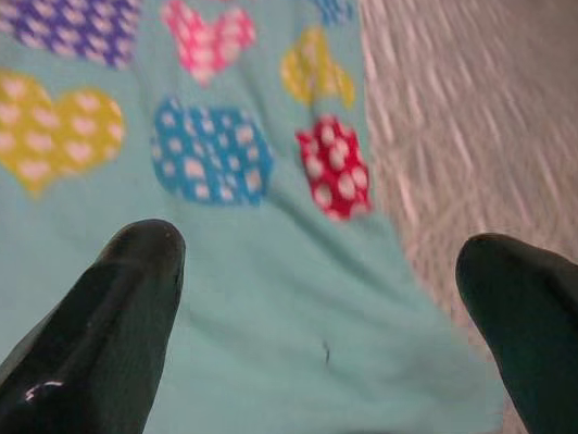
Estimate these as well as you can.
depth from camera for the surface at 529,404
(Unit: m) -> Approximately 0.077 metres.
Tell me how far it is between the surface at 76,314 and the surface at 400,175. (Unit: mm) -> Approximately 497 millimetres.
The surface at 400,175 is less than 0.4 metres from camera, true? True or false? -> False.
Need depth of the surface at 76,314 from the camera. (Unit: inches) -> Approximately 2.5 inches.
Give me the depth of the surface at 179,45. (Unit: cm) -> Approximately 50.1 centimetres.
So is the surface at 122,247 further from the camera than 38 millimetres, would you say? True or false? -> True.
